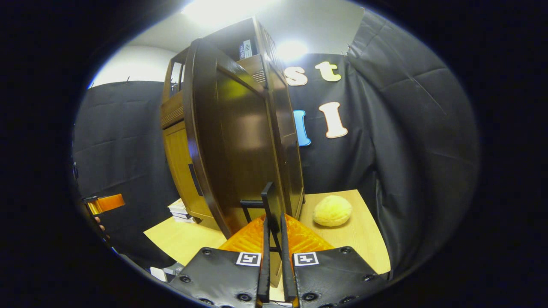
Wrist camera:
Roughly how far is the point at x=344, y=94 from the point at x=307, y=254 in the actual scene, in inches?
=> 24.7 in
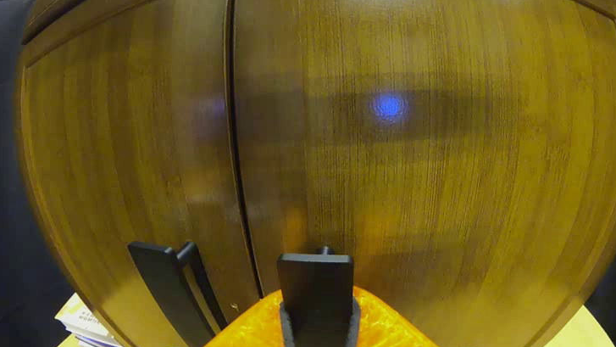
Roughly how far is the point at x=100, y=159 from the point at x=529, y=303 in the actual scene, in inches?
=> 12.8 in
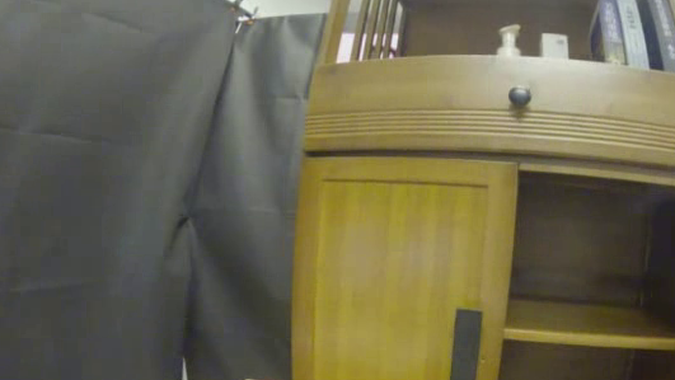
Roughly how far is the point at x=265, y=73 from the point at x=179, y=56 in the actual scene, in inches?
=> 4.2 in
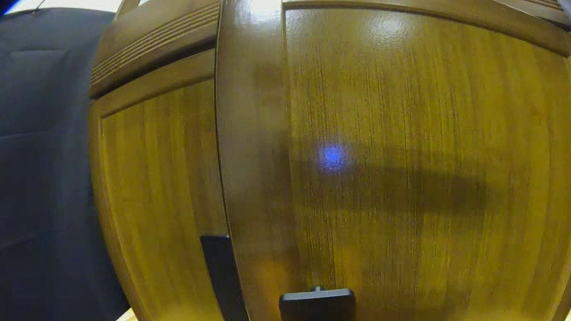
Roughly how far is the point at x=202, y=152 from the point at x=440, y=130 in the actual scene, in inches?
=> 4.8 in
